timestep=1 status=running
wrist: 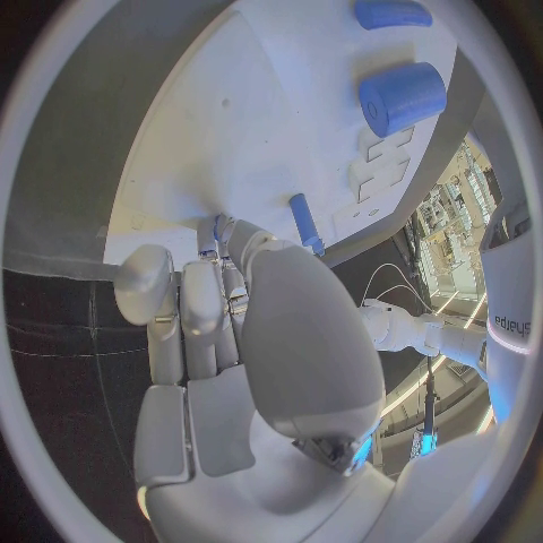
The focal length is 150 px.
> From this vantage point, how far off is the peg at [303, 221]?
13 cm
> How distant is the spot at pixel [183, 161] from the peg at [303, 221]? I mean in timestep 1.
10 cm
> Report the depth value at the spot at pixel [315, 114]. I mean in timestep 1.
8 cm
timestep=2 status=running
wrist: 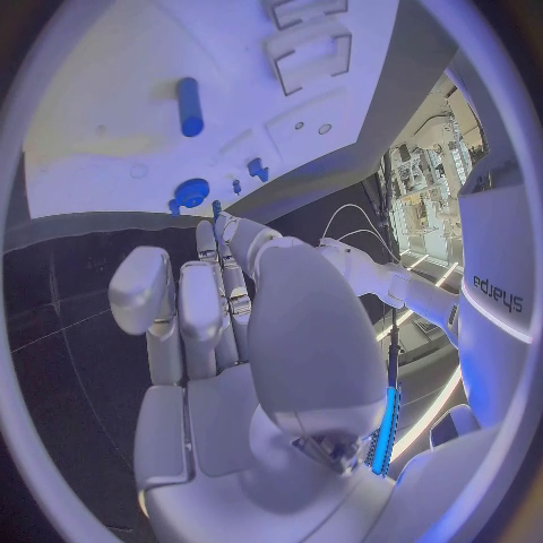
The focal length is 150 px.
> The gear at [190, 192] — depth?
21 cm
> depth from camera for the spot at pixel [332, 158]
30 cm
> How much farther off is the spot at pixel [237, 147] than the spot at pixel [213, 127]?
5 cm
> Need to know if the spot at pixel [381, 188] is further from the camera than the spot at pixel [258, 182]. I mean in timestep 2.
yep
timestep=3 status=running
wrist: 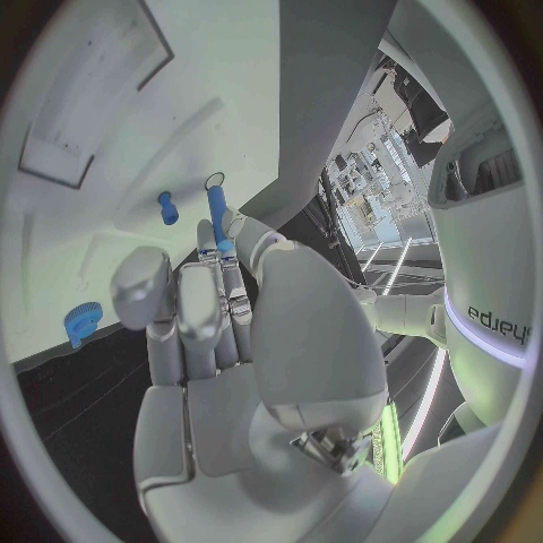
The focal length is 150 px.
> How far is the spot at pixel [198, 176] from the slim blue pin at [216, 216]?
3 cm
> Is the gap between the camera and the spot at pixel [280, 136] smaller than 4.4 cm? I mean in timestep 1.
nope
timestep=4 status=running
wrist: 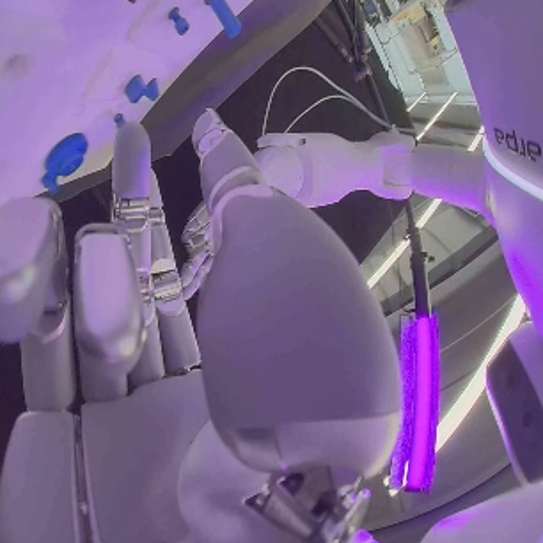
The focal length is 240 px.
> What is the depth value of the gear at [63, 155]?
18 cm
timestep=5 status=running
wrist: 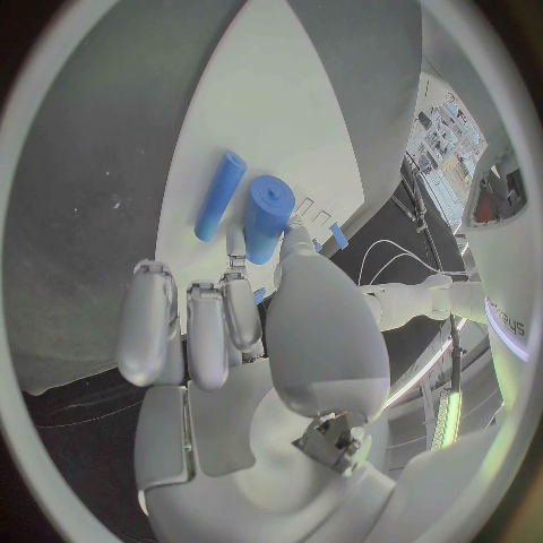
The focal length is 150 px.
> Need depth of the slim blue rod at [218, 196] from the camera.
8 cm
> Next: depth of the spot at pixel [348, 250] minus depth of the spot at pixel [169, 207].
63 cm
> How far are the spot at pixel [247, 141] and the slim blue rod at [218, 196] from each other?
3 cm
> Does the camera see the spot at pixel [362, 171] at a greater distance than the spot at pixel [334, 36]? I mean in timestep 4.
nope
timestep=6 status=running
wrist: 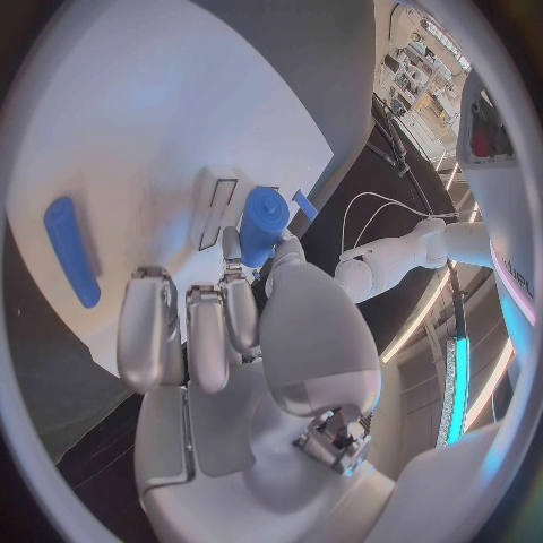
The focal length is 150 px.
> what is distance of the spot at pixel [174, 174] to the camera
7 cm
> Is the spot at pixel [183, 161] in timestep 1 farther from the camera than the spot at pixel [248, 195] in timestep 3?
nope
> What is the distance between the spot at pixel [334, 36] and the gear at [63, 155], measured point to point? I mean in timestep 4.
75 cm
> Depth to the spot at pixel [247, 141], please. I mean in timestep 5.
8 cm
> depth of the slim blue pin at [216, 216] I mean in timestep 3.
13 cm
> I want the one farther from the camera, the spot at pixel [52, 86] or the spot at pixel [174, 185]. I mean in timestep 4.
the spot at pixel [174, 185]
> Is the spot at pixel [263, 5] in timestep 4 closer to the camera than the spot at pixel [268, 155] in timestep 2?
nope
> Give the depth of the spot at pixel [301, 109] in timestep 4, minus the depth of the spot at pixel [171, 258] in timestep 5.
61 cm
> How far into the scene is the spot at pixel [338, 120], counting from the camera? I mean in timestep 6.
17 cm
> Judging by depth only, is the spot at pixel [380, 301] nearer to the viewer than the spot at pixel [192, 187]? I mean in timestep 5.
nope
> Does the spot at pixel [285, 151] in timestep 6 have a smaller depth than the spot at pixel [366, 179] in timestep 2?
yep
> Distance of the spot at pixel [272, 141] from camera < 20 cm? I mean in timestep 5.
yep
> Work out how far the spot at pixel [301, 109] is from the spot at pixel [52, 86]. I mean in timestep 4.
74 cm
